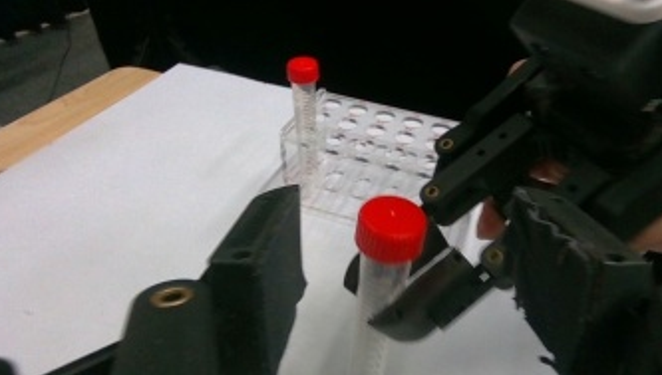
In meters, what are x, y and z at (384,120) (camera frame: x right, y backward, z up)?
(0.045, -0.360, 0.056)

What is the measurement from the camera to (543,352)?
0.884 ft

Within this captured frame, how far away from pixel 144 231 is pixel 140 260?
0.03 metres

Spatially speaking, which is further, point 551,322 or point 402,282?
point 402,282

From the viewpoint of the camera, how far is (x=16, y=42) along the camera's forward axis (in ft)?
6.93

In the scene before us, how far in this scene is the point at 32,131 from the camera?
0.50 meters

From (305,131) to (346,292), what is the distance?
0.13 meters

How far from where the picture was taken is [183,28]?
4.543 ft

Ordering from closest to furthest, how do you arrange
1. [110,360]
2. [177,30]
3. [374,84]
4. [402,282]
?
[110,360]
[402,282]
[374,84]
[177,30]

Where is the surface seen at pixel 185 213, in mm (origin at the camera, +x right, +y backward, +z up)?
(-120, -371, -22)

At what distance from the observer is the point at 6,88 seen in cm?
178.9

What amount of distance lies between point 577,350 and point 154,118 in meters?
0.49

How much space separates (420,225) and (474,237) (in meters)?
0.24

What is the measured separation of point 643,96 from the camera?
0.12m

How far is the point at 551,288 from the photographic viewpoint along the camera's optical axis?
78 millimetres

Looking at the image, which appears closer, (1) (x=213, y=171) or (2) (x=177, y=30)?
(1) (x=213, y=171)

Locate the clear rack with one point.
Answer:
(382, 139)

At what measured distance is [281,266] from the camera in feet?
0.29
